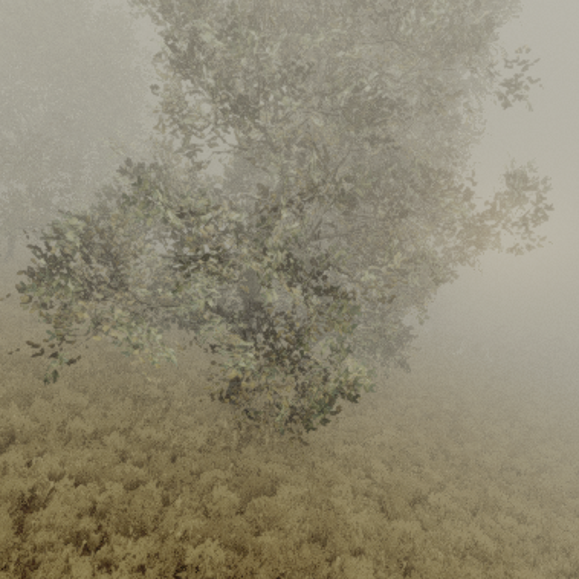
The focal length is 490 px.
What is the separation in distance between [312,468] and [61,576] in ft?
22.2

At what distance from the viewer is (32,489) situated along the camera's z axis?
9.62 meters

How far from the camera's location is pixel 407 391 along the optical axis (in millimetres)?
22252

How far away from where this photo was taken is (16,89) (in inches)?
1104

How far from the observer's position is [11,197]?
26789 mm

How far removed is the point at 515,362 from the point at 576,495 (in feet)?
97.0

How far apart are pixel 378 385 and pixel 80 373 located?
484 inches

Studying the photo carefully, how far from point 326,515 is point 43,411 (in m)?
6.69

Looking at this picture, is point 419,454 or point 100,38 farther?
point 100,38

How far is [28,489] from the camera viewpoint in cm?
961

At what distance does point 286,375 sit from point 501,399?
18.6 metres

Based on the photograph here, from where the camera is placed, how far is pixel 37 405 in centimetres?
1232

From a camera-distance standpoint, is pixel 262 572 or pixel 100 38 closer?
pixel 262 572

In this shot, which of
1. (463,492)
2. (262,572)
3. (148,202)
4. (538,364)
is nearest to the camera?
(262,572)

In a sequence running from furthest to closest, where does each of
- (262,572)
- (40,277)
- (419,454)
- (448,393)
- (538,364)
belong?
(538,364), (448,393), (419,454), (40,277), (262,572)

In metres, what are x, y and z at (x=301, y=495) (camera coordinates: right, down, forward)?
(0.36, 4.44, 10.97)

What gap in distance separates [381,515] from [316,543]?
1449 mm

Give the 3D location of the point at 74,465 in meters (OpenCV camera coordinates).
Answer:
(-4.01, 3.32, 10.19)

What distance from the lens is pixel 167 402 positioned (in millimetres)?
13601

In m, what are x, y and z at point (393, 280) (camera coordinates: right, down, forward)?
(2.38, -0.22, 10.74)

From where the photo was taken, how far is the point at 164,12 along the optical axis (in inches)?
369

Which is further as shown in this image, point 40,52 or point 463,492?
point 40,52
